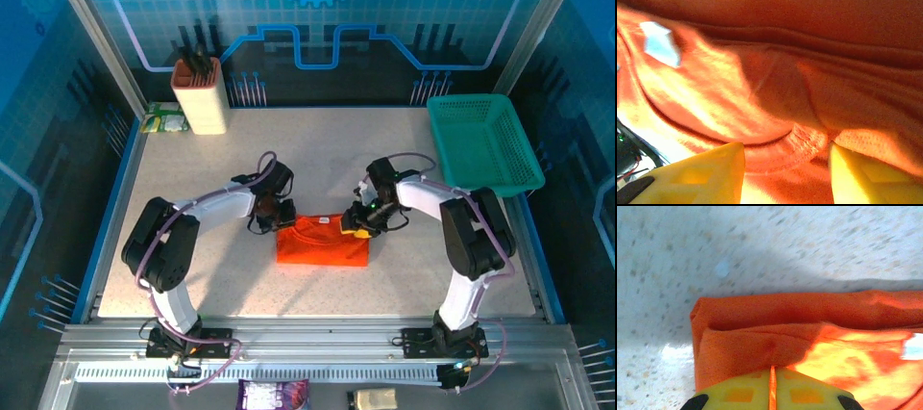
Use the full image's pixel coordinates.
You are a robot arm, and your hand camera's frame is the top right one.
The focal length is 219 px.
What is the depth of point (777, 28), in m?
0.086
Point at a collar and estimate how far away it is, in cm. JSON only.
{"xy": [798, 140], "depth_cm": 9.4}
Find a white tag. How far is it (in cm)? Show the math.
Pixel: (660, 42)
Edge pixels: (649, 21), (667, 65)
Size in the image = √((667 − 649)² + (65 − 21)²) = 48 px
True size ≈ 2.1 cm
Distance = focal length × true size / size in the image = 219 × 2.1 / 48 = 9.6 cm
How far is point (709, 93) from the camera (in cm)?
10.5
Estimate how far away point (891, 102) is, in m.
0.071
